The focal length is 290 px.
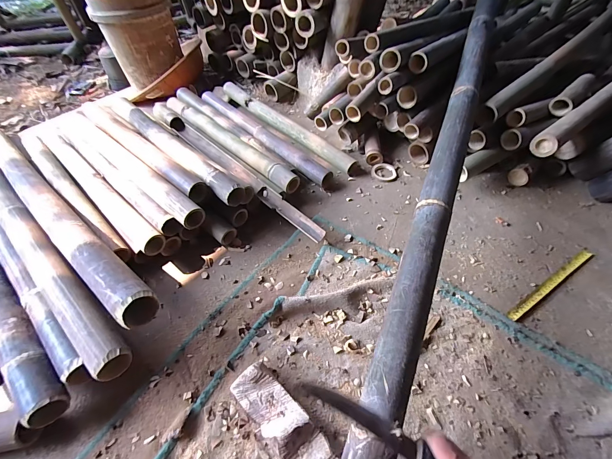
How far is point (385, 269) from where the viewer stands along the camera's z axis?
2.290 ft

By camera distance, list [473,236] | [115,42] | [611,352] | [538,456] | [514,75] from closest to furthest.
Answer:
1. [538,456]
2. [611,352]
3. [473,236]
4. [514,75]
5. [115,42]

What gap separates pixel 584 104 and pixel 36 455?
4.661 ft

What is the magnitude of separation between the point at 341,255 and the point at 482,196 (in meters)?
0.455

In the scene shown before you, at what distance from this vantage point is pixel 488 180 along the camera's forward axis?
2.847 feet

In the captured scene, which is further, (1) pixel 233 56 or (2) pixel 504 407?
(1) pixel 233 56

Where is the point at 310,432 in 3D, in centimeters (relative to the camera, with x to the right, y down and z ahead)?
(0.7, 33.1, 48.1)

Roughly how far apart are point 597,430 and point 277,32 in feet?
4.338

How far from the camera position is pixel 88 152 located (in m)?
0.877

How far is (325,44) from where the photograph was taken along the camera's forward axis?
1.041 meters

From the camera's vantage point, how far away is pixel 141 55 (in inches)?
45.77

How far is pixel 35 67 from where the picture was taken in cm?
193.9

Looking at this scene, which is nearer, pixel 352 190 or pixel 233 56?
pixel 352 190

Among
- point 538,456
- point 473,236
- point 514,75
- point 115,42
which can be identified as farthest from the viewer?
point 115,42

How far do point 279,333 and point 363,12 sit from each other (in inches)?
40.12

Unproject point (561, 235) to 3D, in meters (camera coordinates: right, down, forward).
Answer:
(0.643, 0.015, 0.744)

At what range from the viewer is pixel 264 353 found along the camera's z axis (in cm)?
59.5

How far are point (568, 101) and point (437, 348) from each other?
2.398 ft

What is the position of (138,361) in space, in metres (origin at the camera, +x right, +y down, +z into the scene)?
(-0.341, 0.268, 0.598)

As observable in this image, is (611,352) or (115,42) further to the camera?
(115,42)

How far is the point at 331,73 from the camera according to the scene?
3.511 ft

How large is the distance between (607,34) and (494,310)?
1.434 metres

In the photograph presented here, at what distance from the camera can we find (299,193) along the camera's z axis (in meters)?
0.867
